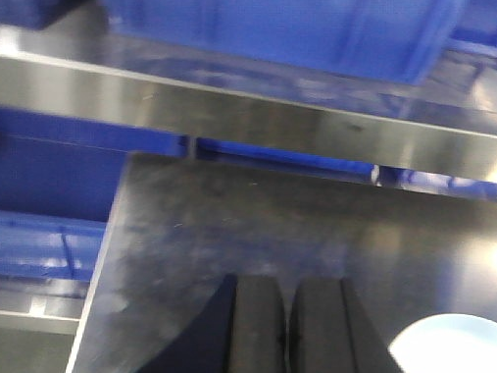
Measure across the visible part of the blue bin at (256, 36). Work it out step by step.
Actual size ≈ 24.8 cm
Opposite edges: (144, 36), (447, 36)
Size in pixels = 447 - 144 = 303 px
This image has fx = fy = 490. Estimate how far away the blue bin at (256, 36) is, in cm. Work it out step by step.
Distance from the camera = focal length · actual size / size in pixels = 490 · 24.8 / 303 = 40.1 cm
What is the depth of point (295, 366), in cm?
8.9
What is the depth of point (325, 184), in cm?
51.5
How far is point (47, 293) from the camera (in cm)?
80.9
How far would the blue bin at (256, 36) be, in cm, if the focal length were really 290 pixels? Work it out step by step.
Distance from the camera = focal length · actual size / size in pixels = 290 · 24.8 / 303 = 23.7 cm
